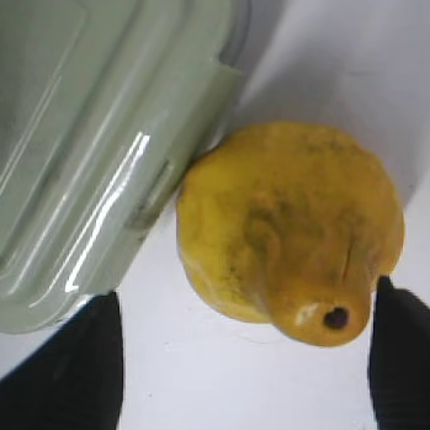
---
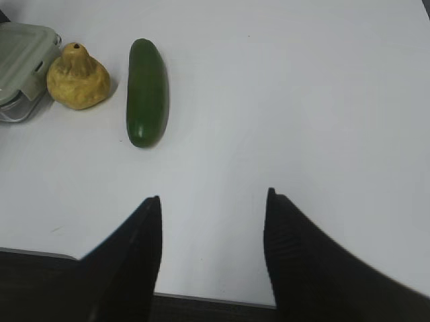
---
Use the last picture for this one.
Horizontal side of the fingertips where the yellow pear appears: left
